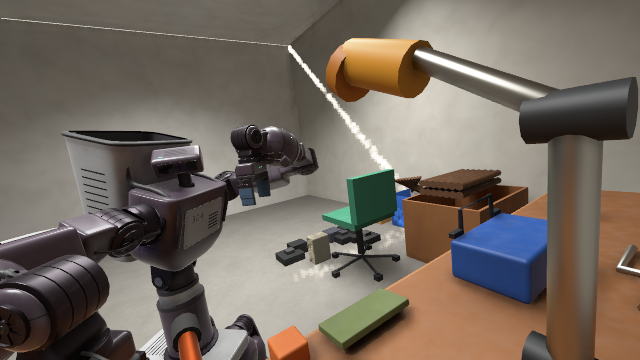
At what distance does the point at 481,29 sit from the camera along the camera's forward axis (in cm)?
268.3

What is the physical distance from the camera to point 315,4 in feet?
14.226

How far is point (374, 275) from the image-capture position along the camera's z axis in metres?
2.343

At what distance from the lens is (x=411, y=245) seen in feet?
8.658

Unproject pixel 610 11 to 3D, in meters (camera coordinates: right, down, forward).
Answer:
(2.225, -1.290, 1.955)

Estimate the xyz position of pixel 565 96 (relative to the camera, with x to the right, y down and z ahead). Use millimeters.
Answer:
(254, -86, 264)

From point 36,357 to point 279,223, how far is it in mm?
4276

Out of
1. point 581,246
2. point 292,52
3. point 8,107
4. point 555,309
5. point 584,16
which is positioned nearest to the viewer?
point 581,246

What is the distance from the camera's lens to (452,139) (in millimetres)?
3162

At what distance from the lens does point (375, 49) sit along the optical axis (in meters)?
0.437

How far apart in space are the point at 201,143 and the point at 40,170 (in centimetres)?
233.6

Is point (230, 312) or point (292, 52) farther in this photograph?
point (292, 52)

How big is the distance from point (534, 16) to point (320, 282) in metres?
3.140

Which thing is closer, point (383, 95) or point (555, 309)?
point (555, 309)

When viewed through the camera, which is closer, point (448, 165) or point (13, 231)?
point (448, 165)

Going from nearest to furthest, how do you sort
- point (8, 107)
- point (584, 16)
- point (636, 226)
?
1. point (636, 226)
2. point (584, 16)
3. point (8, 107)

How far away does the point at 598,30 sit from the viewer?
2.022m

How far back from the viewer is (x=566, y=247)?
11.25 inches

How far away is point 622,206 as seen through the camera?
1.155 metres

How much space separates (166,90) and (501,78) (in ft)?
18.416

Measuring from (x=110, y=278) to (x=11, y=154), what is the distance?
260.4cm

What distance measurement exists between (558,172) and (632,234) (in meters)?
1.068

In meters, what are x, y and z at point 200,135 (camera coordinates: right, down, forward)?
(-2.390, -0.890, 5.104)
